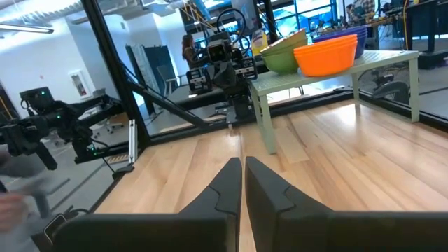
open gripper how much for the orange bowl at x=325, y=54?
7.0 centimeters.
